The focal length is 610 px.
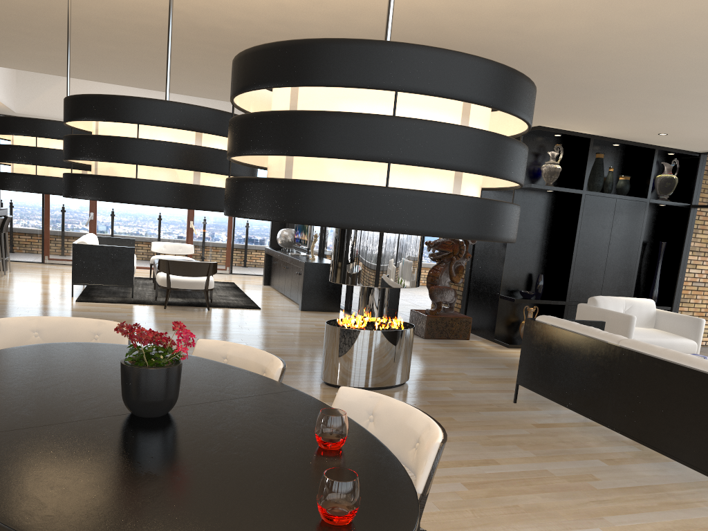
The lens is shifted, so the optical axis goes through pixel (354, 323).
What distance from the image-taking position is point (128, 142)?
4.95 feet

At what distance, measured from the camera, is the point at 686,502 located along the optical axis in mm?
3527

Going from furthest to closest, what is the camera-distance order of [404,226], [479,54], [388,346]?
[388,346] > [479,54] > [404,226]

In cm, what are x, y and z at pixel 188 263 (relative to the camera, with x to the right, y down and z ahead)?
(-222, -81, 818)

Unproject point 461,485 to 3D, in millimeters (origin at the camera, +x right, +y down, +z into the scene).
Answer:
(612, 920, 3472)

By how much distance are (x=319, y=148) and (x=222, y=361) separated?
2.12 m

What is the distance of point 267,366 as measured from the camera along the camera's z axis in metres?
2.68

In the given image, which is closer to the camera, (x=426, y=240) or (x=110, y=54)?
(x=110, y=54)

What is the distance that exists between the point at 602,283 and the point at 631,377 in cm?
436

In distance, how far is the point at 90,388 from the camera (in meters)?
2.12

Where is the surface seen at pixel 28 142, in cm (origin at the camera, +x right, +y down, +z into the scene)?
(-119, -67, 224)

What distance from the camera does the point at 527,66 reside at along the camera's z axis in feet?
15.7

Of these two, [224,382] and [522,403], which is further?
[522,403]

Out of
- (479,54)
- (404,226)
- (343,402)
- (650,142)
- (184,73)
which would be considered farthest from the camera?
(650,142)

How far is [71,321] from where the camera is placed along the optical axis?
3.11 metres

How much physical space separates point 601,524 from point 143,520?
2.62 metres

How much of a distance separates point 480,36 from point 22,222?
10.6m

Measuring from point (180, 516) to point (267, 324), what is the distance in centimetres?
657

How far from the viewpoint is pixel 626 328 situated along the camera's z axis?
6.11 m

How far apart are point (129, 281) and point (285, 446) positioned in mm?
7634

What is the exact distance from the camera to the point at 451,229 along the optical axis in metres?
0.91

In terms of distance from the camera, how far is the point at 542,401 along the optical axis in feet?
17.8

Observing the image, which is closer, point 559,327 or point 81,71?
point 559,327
